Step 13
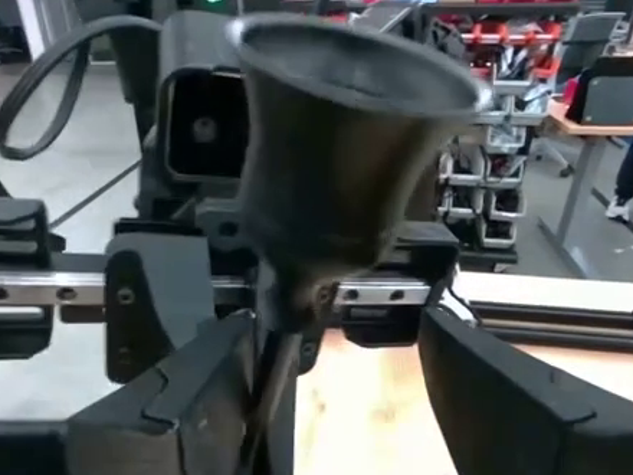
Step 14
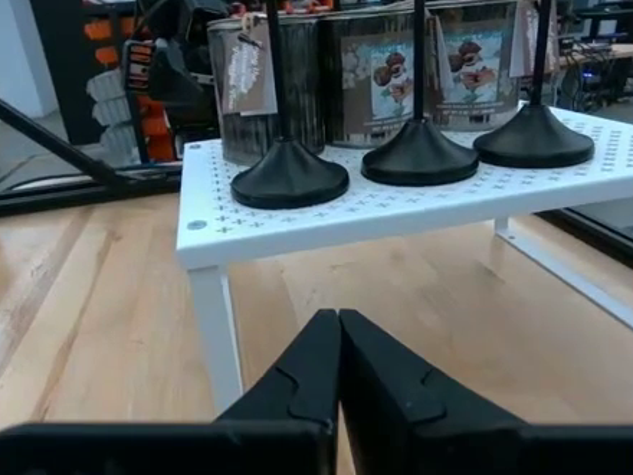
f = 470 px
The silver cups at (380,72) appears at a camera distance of 327 millimetres.
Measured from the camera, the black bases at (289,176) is 252 millimetres away.
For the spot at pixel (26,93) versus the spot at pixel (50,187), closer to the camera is the spot at pixel (50,187).
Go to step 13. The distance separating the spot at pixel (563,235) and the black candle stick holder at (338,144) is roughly 2886 millimetres.
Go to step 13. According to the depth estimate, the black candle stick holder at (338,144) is 71 millimetres from the camera.
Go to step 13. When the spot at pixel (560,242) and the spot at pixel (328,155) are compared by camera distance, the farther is the spot at pixel (560,242).
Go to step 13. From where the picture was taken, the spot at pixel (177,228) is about 167 millimetres away.
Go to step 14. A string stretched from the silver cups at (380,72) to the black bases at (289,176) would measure 125 millimetres.
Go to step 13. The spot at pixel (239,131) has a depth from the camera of 163 millimetres.
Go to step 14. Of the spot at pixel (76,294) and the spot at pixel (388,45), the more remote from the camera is the spot at pixel (76,294).
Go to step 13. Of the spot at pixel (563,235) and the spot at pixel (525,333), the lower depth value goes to the spot at pixel (525,333).
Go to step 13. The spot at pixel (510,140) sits 2116 millimetres from the camera.
